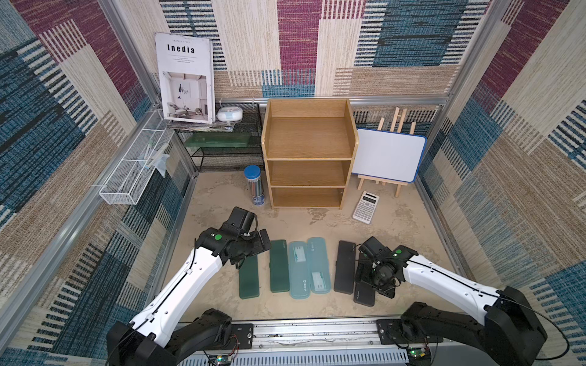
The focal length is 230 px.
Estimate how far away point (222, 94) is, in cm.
94.7
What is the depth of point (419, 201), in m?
1.105
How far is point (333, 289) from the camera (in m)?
0.839
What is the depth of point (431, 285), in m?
0.526
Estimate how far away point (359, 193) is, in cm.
111.6
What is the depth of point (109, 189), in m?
0.667
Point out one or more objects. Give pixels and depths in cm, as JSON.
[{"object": "blue lid cylindrical canister", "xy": [252, 173], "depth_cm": 93.8}, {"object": "green tray on rack", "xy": [197, 139], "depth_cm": 100.8}, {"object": "whiteboard on wooden easel", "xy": [394, 156], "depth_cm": 101.1}, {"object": "white wire basket", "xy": [123, 187], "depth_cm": 70.8}, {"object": "Inedia white magazine", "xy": [187, 76], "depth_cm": 79.5}, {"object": "white calculator", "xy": [365, 210], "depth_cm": 104.2}]
